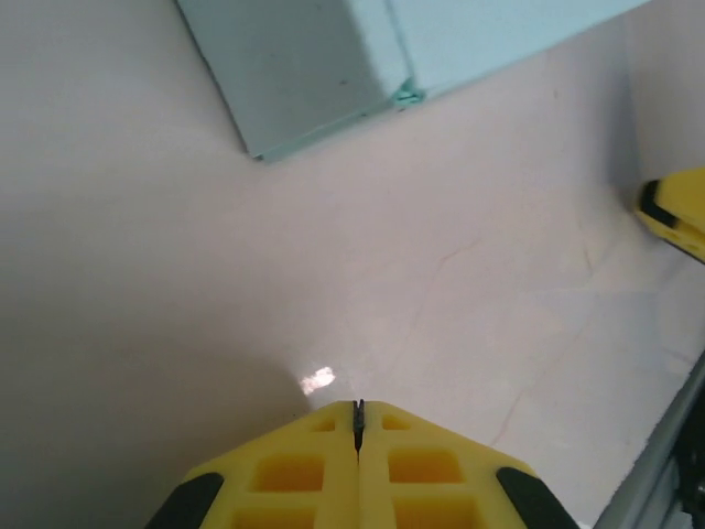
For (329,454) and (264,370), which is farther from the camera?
(264,370)

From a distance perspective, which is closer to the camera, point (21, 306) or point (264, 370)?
point (21, 306)

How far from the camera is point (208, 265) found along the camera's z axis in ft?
0.28

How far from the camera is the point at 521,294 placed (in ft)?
0.53

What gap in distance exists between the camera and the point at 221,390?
0.283ft

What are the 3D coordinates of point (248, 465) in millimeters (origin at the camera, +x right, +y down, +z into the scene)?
(-16, 31, 66)

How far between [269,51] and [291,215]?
1.40 inches

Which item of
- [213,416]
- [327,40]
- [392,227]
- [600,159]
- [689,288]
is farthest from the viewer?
[689,288]

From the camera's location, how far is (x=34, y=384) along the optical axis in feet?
0.22

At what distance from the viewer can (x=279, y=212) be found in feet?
0.31

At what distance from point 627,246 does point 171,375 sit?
238 mm

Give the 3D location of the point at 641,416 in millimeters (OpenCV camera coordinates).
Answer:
(163, 86, 243)

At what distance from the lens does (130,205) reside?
0.08m

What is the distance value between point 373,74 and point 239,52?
30 millimetres

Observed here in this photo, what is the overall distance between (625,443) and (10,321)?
0.27 metres

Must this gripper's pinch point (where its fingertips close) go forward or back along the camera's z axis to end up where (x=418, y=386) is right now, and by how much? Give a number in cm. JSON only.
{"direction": "forward", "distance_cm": 3.0}

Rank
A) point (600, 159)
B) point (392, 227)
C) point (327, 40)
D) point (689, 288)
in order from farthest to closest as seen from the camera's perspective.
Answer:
1. point (689, 288)
2. point (600, 159)
3. point (392, 227)
4. point (327, 40)

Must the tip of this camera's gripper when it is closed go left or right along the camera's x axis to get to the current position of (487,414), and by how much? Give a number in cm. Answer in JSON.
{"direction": "right", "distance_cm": 4.4}

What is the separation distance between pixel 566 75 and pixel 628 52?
0.273 ft

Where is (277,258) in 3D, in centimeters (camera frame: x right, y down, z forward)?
(-1.7, -0.1, 9.5)

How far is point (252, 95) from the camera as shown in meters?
0.08

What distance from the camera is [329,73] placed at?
6.5cm

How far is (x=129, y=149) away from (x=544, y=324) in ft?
0.51

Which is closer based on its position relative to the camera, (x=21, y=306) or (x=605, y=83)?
(x=21, y=306)

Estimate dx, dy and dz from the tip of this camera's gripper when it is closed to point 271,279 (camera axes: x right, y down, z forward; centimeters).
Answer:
(-1.9, -3.2, 0.0)

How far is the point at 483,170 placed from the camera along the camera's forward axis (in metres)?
0.14

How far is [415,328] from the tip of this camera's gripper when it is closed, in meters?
0.04
